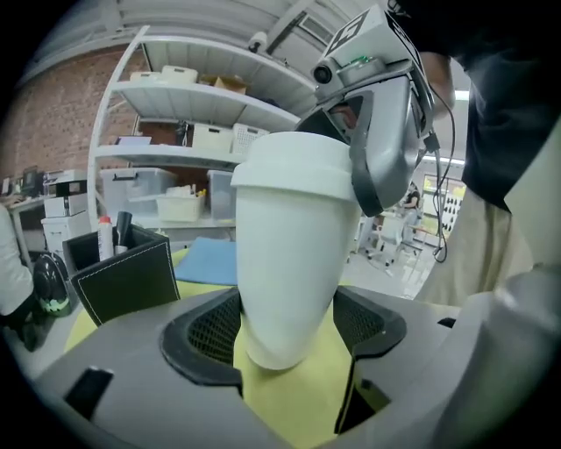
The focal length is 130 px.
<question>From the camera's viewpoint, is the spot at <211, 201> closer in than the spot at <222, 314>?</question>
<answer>No</answer>
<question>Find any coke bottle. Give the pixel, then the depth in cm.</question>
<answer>I can't tell, because I don't see any coke bottle.</answer>
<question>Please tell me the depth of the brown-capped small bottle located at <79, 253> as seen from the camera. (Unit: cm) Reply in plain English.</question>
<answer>No brown-capped small bottle in view, so I can't say.</answer>
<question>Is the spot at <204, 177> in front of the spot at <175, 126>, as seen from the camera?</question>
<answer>No</answer>
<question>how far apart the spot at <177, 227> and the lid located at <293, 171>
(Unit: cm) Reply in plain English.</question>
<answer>Straight line: 91 cm.</answer>
